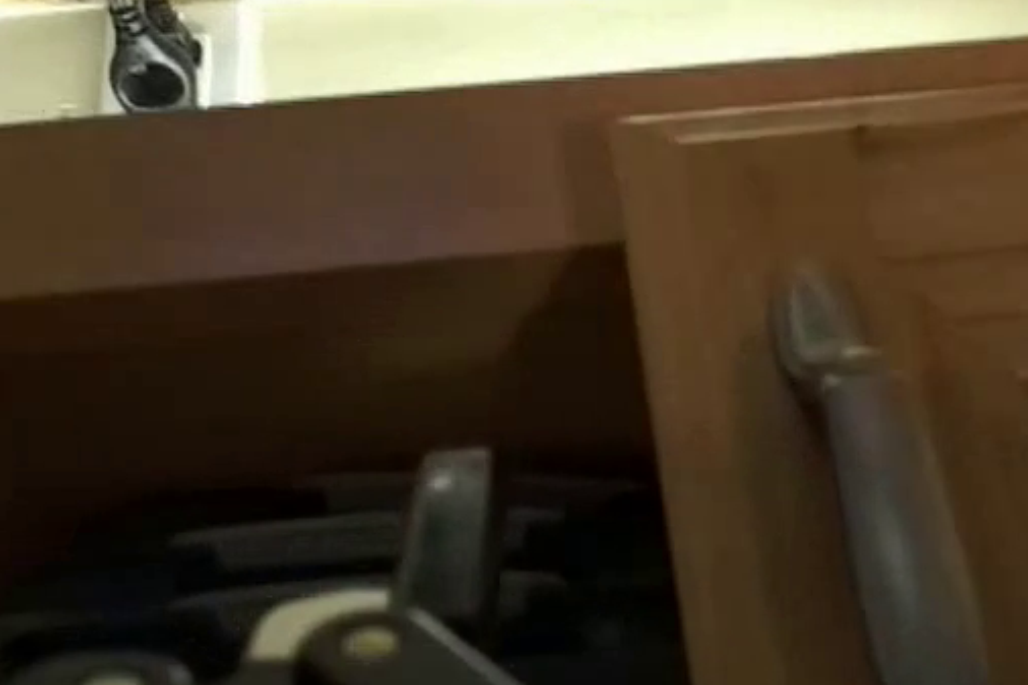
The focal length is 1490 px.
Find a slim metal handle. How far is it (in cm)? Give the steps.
Location: (898, 525)
Opposite edges: (851, 560), (956, 528)
Size in the image = √((956 − 851)² + (560 − 528)²) = 110 px
Real size ≈ 1.4 cm
Distance from the camera = focal length × real size ÷ size in the image = 1490 × 1.4 ÷ 110 = 19.0 cm
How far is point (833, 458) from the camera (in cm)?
20.7
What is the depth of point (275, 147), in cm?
27.5
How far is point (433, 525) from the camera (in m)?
0.137
